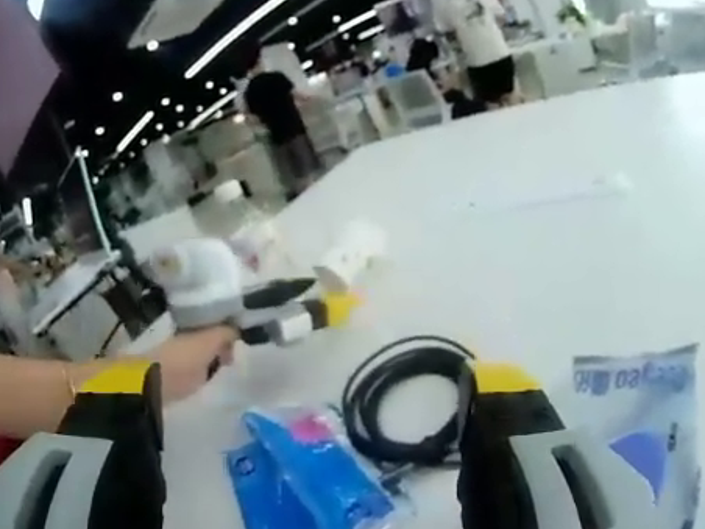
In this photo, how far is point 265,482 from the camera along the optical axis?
202mm

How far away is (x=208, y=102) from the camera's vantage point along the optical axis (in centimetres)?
401.3

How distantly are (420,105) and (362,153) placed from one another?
1633mm

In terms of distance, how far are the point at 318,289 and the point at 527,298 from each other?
222mm

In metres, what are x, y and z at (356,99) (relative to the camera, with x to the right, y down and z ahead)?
(0.082, -1.812, 3.332)

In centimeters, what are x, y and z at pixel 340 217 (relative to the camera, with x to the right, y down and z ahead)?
(-2.2, -8.9, 62.5)

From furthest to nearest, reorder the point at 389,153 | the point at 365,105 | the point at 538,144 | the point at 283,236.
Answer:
the point at 365,105 > the point at 389,153 > the point at 283,236 > the point at 538,144

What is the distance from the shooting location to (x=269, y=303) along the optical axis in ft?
1.096

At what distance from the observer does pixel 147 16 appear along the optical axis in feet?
6.308

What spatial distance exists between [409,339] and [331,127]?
2.832 m

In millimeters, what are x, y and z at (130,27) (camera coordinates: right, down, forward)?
(-2137, -2304, 2064)

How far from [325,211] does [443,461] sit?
22.97 inches

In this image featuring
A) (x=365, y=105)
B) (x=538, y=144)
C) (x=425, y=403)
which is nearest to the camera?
(x=425, y=403)

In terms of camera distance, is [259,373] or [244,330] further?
[259,373]

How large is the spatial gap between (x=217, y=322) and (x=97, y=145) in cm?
506.1

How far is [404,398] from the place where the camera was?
24.3 cm

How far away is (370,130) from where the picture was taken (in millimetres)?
3464

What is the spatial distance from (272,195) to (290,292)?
14.375 ft

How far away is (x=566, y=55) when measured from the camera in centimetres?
194.2

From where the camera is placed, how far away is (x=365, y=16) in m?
4.123

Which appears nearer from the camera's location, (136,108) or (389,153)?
(389,153)

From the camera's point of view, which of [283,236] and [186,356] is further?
[283,236]

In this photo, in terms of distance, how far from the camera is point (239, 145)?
172.78 inches
